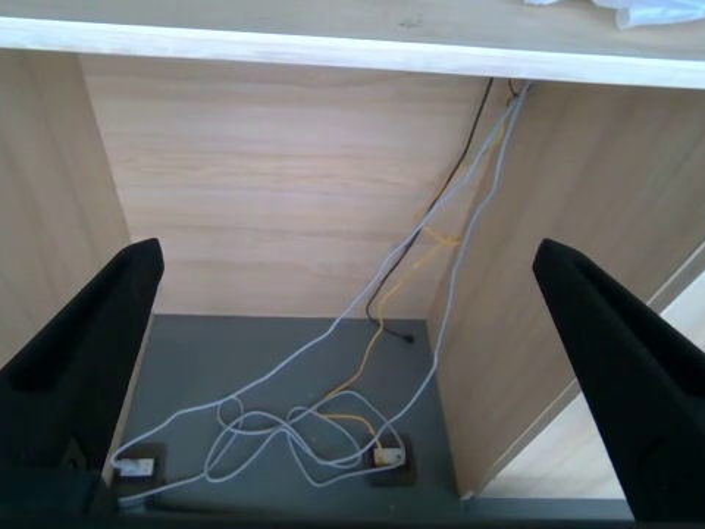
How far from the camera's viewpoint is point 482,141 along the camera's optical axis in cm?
92.6

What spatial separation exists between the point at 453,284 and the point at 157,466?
2.493ft

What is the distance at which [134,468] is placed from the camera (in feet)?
3.327

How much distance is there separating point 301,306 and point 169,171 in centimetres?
49.2

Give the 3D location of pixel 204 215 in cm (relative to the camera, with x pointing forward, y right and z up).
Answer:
(103.1, -30.8, 10.3)

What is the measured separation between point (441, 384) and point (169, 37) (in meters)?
1.063

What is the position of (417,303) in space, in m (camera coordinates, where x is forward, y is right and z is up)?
(1.292, 0.168, -0.101)

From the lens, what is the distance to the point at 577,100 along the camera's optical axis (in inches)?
28.27

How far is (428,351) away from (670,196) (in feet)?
2.609

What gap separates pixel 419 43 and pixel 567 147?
0.516 meters

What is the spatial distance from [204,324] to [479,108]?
818 mm

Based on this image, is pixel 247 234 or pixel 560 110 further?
pixel 247 234

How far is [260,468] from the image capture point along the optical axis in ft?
3.475

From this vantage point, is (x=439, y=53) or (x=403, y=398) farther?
(x=403, y=398)

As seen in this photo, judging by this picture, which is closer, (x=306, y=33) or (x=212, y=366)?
(x=306, y=33)

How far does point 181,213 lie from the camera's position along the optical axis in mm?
1023

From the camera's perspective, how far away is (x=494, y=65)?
1.007ft

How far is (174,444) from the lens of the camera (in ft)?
3.490

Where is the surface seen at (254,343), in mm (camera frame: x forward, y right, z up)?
(1240, -244, -199)

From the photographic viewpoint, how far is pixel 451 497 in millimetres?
1076

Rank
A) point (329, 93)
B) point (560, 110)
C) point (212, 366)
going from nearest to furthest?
point (560, 110) < point (329, 93) < point (212, 366)

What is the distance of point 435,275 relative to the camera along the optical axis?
121.4cm

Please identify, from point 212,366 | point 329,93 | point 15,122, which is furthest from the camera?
point 212,366
